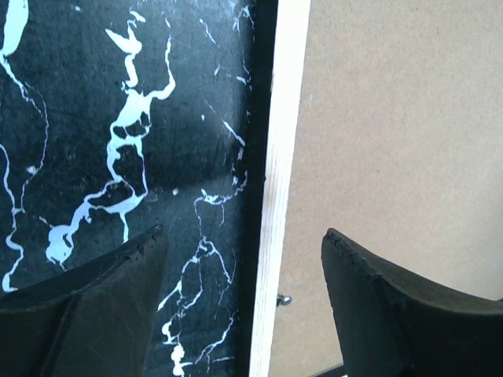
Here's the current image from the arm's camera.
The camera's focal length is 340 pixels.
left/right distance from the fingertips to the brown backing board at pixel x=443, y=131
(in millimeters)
right: 125
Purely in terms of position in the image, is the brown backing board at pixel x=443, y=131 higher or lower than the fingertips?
higher
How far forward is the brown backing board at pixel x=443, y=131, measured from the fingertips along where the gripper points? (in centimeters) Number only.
8.4
